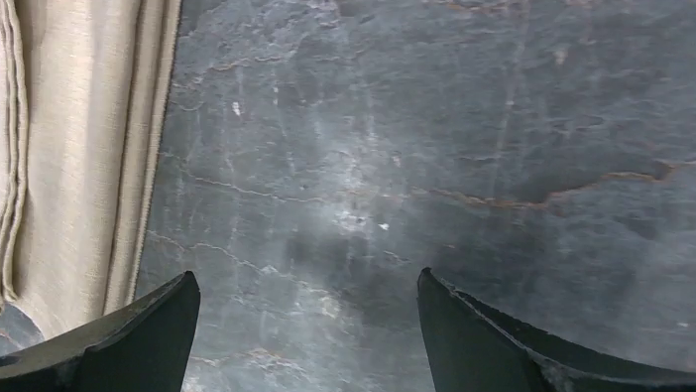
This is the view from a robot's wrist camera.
end effector to the cloth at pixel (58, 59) axial: 12.7 cm.
the cloth horizontal side vs hand: Left.
